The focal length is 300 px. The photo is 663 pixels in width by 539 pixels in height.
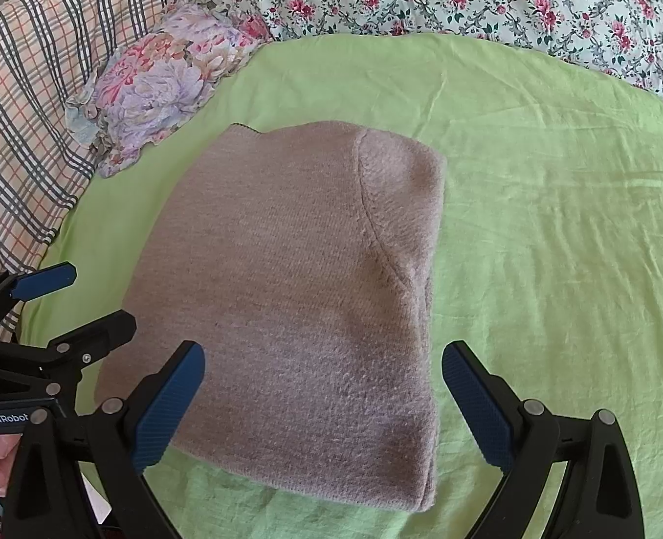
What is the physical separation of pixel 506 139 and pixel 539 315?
7.97 inches

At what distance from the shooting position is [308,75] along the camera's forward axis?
15.39 inches

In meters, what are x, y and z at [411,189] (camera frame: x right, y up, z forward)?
(0.054, 0.054, 0.191)

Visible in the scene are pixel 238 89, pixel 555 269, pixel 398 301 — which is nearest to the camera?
pixel 398 301

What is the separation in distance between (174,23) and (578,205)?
2.424 feet

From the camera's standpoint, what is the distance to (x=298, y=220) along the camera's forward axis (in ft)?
0.610

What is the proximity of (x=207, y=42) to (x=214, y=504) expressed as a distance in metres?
0.690

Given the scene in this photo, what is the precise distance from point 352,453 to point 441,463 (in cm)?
5.9

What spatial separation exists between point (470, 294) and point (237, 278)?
153mm

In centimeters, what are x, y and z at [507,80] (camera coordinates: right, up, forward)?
(23.7, 24.6, 28.7)

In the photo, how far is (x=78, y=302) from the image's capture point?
0.252 metres

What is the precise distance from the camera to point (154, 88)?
1.336 feet

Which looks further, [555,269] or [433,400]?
[555,269]

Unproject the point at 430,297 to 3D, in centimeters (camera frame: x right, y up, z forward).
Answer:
(6.1, -1.8, 17.8)

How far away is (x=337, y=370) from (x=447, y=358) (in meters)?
0.054

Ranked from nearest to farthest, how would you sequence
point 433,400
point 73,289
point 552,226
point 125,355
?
point 433,400 < point 125,355 < point 552,226 < point 73,289

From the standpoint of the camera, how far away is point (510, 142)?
0.262 meters

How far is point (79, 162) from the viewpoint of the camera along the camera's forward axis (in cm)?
38.9

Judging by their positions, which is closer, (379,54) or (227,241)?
(227,241)

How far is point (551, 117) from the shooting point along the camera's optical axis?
25.5 centimetres

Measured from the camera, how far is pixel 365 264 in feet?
0.537

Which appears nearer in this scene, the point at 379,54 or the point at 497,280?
the point at 497,280

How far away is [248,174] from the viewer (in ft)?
0.752
